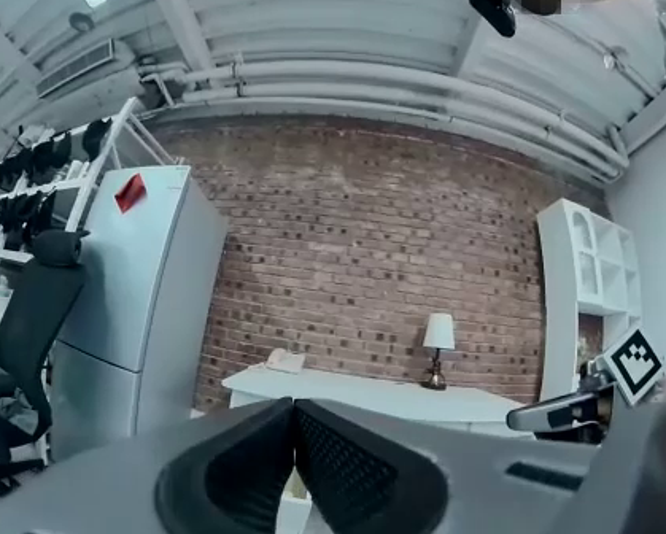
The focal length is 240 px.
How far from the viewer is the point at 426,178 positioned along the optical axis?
1.59 m

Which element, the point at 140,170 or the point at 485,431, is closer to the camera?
the point at 485,431

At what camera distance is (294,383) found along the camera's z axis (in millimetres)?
845

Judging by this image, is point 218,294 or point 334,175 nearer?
point 218,294

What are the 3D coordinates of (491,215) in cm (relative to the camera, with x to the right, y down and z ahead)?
(110.3, -36.1, 155.6)

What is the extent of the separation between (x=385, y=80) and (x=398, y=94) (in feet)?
0.41

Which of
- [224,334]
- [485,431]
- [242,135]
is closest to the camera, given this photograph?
[485,431]

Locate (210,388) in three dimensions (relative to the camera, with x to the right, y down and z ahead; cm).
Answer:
(-67.6, 69.5, 113.9)

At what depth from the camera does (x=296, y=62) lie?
4.170ft

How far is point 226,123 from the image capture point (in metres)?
1.65

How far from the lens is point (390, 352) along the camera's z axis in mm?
1275

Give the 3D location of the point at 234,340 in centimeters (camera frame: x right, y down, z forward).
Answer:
(-54.6, 41.7, 122.7)

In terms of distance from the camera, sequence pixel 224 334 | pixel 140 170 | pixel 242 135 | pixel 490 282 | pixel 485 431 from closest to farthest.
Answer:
pixel 485 431, pixel 140 170, pixel 224 334, pixel 490 282, pixel 242 135

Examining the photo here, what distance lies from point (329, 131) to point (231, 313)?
144.1 centimetres

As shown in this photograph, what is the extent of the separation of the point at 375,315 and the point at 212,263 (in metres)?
0.95

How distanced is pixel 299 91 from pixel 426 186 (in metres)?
1.06

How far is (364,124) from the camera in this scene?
1.69 meters

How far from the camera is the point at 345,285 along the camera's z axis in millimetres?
1356

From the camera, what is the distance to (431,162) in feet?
5.35

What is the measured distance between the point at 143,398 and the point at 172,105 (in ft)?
6.76

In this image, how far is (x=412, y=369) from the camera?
49.48 inches

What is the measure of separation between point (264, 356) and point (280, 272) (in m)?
0.49

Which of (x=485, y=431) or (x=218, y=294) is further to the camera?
(x=218, y=294)
